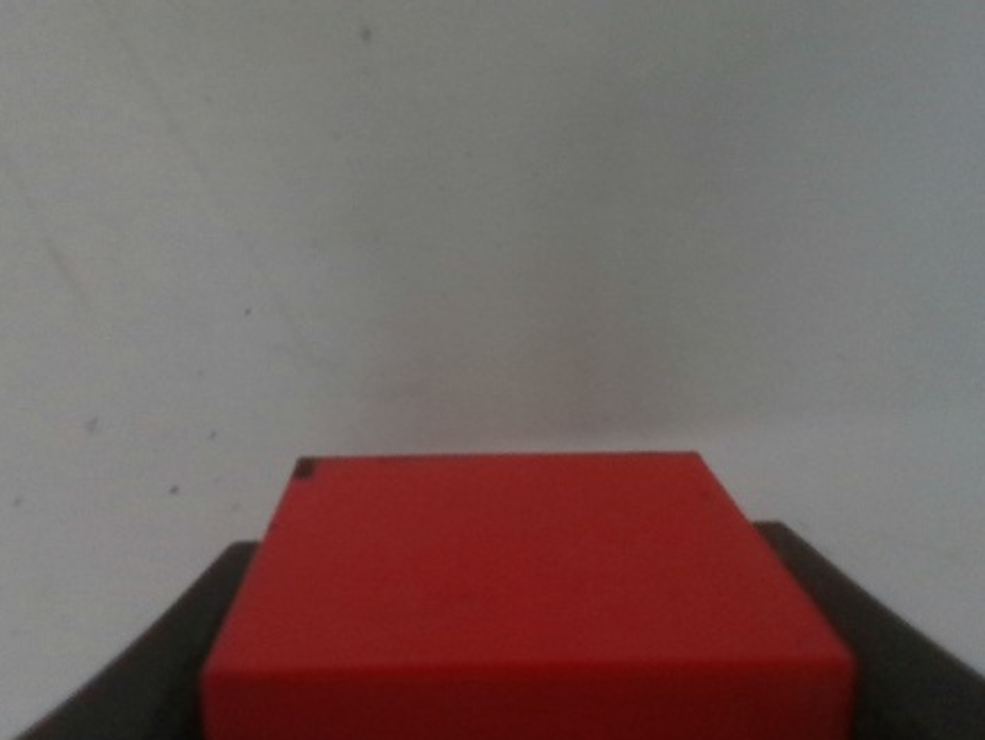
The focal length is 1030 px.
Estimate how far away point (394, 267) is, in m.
0.16
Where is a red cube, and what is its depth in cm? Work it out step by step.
Location: (503, 606)
Opposite edges: (235, 605), (810, 605)
Span in the image = 810 − 235 = 575 px
Real span ≈ 5.4 cm
Distance from the camera = focal length × real span / span in the image = 1030 × 5.4 / 575 = 9.7 cm
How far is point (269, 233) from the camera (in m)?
0.16
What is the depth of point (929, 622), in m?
0.18
